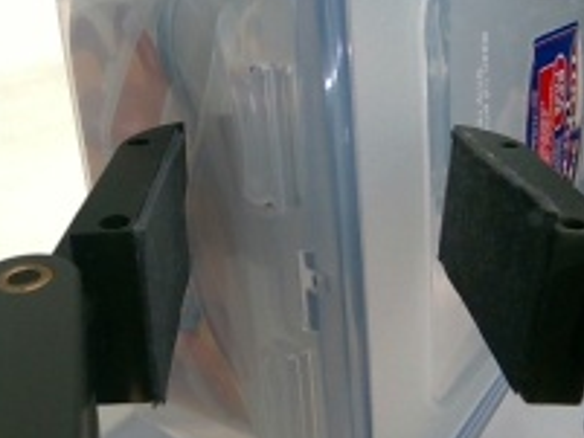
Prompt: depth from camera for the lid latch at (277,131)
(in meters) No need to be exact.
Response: About 0.11 meters.

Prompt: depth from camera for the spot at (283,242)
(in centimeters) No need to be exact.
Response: About 12 centimeters.

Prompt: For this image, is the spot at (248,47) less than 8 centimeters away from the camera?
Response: Nope.

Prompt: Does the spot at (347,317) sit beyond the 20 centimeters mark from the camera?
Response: Nope.

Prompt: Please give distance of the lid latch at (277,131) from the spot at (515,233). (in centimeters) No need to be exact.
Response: About 4 centimeters.

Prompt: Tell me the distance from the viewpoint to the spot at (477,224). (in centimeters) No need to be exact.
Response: About 11 centimeters.

